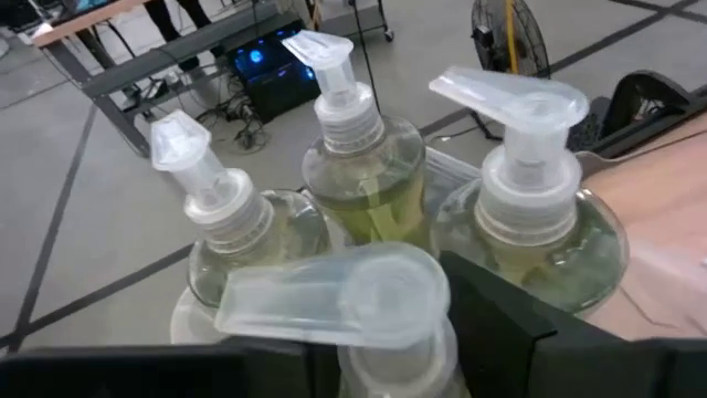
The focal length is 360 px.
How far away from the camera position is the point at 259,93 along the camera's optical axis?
216.7 centimetres

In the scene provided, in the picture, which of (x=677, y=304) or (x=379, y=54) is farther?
(x=379, y=54)

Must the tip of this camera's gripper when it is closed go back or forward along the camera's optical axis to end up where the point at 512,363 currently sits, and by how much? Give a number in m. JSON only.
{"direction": "back", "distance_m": 0.045}

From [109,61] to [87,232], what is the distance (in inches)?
46.47

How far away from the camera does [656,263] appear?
288 millimetres

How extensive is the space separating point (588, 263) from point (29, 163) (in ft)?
12.519

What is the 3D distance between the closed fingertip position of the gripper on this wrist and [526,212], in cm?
4.3

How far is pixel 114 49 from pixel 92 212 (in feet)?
4.517

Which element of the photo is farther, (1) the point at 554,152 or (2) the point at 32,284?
(2) the point at 32,284

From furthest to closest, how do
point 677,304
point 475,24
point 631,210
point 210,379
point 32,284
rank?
point 32,284 → point 475,24 → point 631,210 → point 677,304 → point 210,379

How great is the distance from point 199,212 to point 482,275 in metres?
0.091

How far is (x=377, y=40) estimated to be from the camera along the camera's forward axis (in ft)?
8.676

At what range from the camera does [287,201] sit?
0.144 meters

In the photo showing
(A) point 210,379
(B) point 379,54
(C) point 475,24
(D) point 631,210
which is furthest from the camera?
(B) point 379,54

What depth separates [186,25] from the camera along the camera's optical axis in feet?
7.330

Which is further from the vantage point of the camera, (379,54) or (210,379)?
(379,54)

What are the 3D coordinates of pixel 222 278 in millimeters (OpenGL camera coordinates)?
(-47, -26, -124)

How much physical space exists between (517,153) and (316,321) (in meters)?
0.056

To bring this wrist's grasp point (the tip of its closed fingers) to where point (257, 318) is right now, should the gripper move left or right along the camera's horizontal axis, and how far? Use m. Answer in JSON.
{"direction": "left", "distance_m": 0.028}

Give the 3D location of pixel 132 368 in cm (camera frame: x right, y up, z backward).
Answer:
(-2.2, -1.7, -3.5)

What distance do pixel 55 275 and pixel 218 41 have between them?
152.6 cm

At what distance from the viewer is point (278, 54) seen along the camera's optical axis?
2.092 meters

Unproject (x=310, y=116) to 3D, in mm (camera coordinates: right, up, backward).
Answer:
(-275, 521, -2174)

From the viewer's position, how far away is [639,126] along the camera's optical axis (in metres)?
0.372

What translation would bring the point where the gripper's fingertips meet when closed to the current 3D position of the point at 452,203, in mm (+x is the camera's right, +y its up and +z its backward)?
(20, 19, -3)

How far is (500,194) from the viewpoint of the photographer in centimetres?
8.5

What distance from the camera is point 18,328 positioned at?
1643 mm
